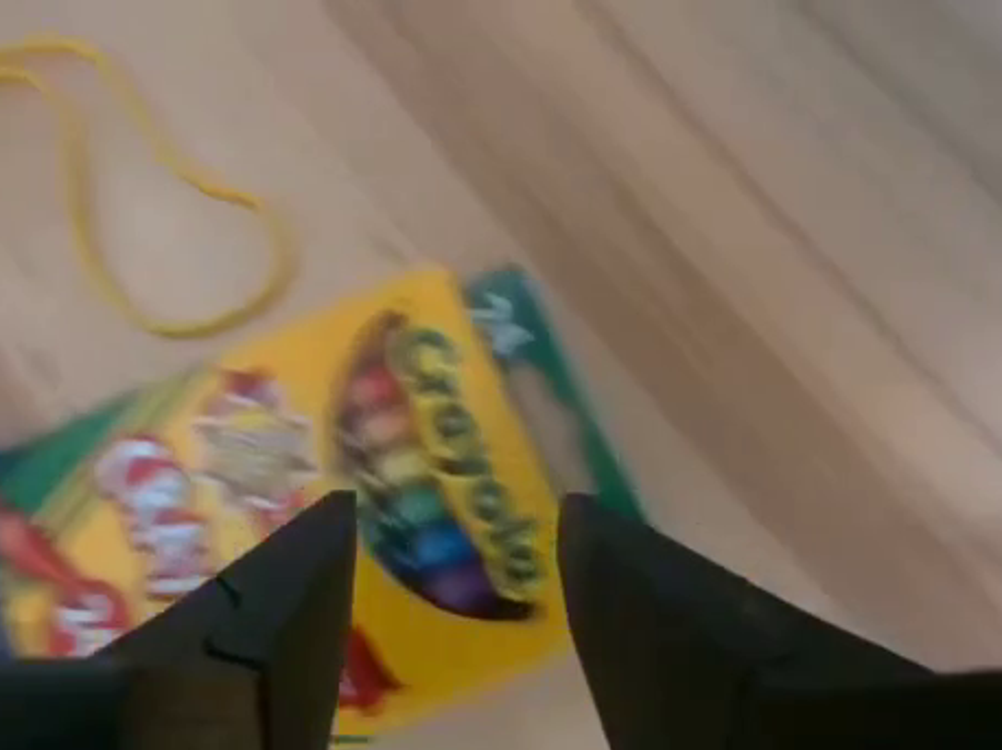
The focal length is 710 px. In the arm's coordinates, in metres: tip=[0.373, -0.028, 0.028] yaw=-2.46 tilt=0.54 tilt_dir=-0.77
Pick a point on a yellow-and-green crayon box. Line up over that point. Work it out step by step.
Yellow-and-green crayon box: pixel (401, 434)
Going straight down, the gripper lands at: (471, 518)
Gap right in the image: about -0.011 m
Gap up in the image: about 0.014 m
Image right, in the arm's axes = (cos(yaw), sin(yaw)) = (cos(-2.46), sin(-2.46)) = (-0.777, -0.630)
Image up, in the arm's axes = (-sin(yaw), cos(yaw)) = (0.630, -0.777)
Move = gap right * image right + gap up * image up = -0.011 * (-0.777, -0.630) + 0.014 * (0.630, -0.777) = (0.017, -0.004) m
Goal = tip + move = (0.373, -0.028) + (0.017, -0.004) = (0.390, -0.032) m
Length of the move = sqrt(0.017^2 + (-0.004)^2) = 0.017 m
Lined up already (within 0.02 m)? 0.017 < 0.02, so yes
